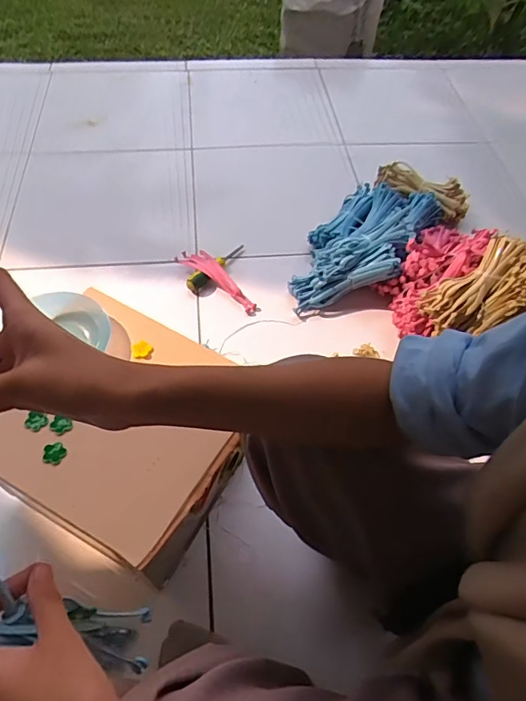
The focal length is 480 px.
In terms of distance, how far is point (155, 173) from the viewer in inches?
50.86

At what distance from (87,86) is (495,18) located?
1436 mm

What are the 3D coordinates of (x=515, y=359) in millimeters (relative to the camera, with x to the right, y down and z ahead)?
(149, 5, 286)

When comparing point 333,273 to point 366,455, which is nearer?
point 366,455

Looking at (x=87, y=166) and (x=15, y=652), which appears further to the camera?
(x=87, y=166)

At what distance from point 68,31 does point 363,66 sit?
3.968 ft

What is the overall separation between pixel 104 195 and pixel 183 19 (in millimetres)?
1113

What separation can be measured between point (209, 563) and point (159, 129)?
1.208m

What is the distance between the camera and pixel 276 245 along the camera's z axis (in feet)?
5.272

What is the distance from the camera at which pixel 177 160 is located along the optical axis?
1.219m

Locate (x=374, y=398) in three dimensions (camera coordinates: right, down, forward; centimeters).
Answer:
(8.1, 3.5, 35.4)

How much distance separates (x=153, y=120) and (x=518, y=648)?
147.6 cm

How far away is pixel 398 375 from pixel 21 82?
55.67 inches

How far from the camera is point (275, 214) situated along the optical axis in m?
1.466

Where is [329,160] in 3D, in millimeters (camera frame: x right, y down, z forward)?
(173, -493, 1253)

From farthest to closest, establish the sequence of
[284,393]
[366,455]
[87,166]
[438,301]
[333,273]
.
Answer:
[87,166]
[333,273]
[438,301]
[366,455]
[284,393]

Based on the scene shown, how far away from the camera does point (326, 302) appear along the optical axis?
0.899 metres

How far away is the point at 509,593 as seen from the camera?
0.232 meters

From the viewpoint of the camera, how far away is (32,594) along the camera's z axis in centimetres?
27.3

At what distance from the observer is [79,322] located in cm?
58.2

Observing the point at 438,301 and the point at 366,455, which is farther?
the point at 438,301

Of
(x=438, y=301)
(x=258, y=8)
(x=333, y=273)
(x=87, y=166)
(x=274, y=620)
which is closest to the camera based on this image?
(x=274, y=620)

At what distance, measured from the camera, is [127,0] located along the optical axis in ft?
6.638
